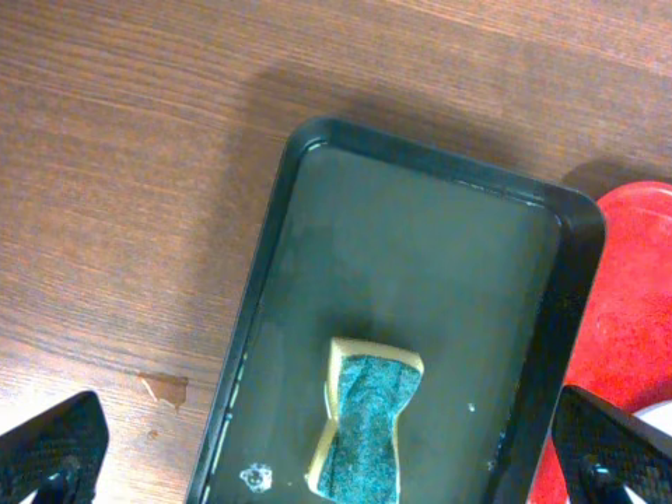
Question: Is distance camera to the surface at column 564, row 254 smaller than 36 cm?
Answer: Yes

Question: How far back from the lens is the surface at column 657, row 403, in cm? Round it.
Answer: ~30 cm

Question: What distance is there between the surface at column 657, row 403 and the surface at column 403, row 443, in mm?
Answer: ~173 mm

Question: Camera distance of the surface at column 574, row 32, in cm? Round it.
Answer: ~30 cm

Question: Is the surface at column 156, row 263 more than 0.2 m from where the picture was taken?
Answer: Yes

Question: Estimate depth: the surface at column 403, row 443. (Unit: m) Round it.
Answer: ~0.29 m

